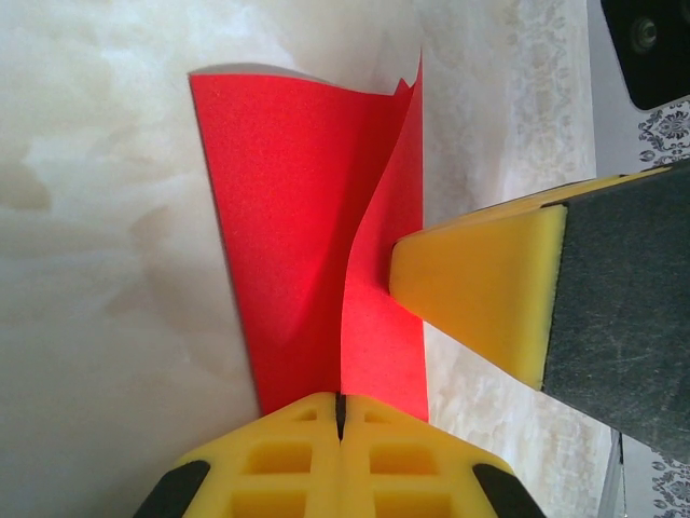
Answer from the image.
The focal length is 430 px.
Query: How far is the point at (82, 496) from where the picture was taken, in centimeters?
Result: 6.2 cm
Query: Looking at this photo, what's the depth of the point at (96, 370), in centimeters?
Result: 6.4 cm
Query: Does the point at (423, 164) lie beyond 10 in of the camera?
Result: No
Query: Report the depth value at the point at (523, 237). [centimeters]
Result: 7.9 cm
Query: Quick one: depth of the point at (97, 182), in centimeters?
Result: 6.5 cm
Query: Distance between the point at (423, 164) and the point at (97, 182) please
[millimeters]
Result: 109 mm
